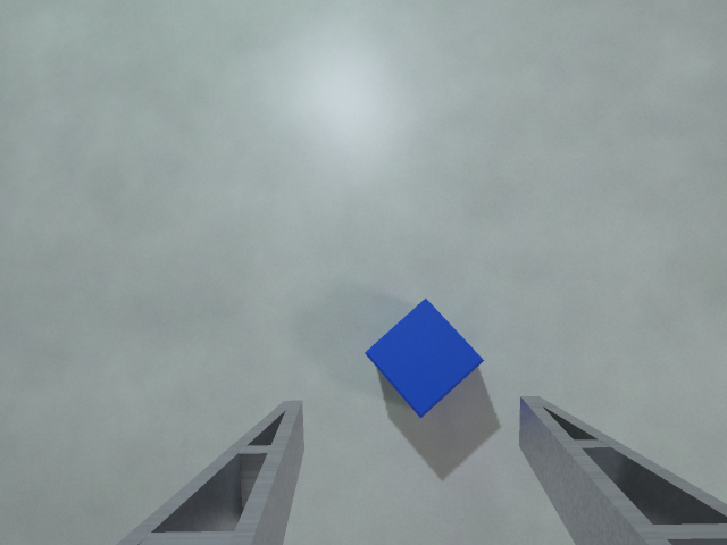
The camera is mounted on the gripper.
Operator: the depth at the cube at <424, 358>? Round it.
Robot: 0.17 m, roughly.
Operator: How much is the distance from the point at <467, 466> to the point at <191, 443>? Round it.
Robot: About 0.11 m apart.
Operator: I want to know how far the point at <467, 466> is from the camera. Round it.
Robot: Depth: 0.19 m.
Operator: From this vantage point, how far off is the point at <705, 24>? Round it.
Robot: That's 0.21 m.
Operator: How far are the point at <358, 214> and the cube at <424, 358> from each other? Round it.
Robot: It's about 0.08 m.
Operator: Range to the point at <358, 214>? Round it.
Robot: About 0.22 m from the camera.
